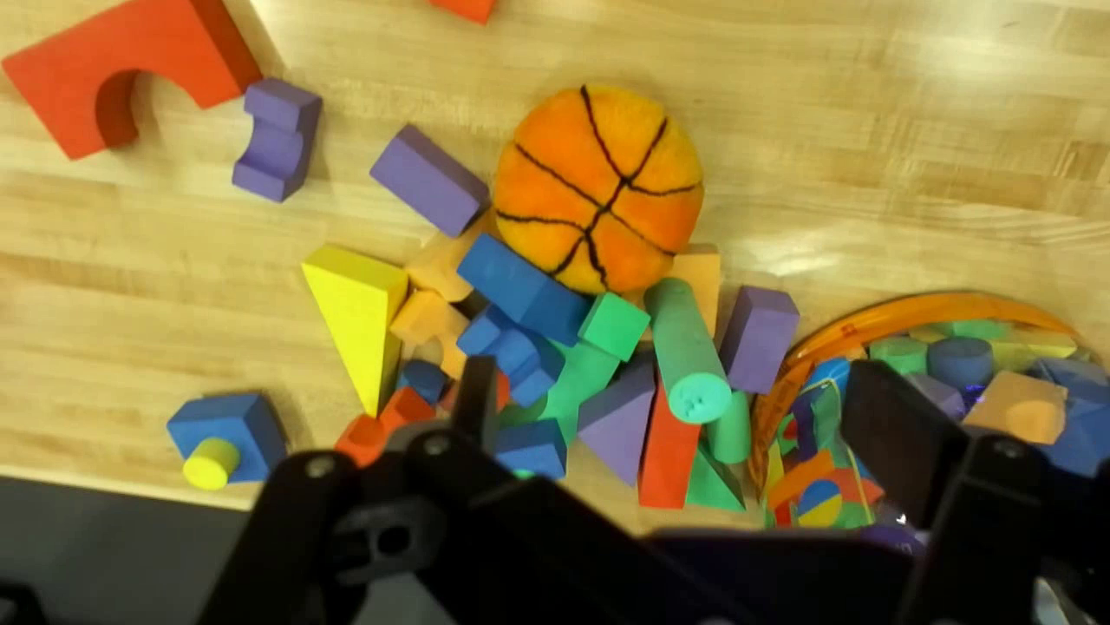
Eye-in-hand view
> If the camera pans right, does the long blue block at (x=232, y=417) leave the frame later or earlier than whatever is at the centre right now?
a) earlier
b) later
a
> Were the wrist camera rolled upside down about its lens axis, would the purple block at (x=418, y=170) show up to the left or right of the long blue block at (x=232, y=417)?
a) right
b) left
b
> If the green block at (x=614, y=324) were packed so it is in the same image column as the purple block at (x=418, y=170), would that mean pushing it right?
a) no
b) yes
a
